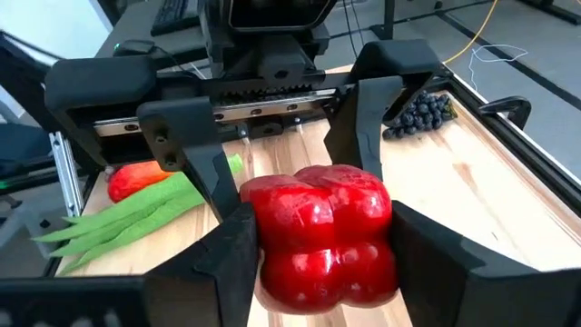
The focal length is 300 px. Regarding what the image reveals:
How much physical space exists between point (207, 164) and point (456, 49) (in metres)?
2.830

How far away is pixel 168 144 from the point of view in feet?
0.433

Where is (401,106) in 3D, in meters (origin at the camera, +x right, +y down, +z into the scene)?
(0.064, -0.034, 0.177)

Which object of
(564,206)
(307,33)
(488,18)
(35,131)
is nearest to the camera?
(307,33)

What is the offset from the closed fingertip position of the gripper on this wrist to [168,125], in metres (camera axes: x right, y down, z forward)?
(-0.063, -0.034, 0.012)

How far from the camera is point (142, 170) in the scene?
483 mm

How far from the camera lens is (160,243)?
0.447 metres

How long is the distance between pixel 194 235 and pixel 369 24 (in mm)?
3055

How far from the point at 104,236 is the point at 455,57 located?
2.616m

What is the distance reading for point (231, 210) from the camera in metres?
0.128

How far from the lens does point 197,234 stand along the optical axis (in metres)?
0.448

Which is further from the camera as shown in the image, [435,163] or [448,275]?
[435,163]

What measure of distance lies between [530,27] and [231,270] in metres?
3.337

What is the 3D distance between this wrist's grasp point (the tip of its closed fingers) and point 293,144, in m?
0.454

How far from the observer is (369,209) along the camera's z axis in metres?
0.092

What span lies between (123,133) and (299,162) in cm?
40.0

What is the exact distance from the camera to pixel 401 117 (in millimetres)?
501

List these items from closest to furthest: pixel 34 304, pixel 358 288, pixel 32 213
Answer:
1. pixel 34 304
2. pixel 358 288
3. pixel 32 213

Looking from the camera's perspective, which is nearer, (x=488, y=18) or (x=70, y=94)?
(x=70, y=94)

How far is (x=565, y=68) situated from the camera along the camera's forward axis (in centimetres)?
200.7

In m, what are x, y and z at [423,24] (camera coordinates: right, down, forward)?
(1.239, -1.362, 2.838)

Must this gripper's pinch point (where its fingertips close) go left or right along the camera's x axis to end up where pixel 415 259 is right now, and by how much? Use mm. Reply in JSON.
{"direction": "right", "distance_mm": 22}

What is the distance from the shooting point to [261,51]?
0.447ft

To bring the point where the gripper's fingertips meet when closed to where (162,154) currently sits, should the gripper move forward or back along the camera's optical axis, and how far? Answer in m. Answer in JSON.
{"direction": "forward", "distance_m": 0.029}

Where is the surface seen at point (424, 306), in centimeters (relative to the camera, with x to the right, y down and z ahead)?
(3.4, 3.8, 7.7)

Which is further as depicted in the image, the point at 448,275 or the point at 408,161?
the point at 408,161

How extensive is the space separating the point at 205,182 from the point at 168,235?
0.380m
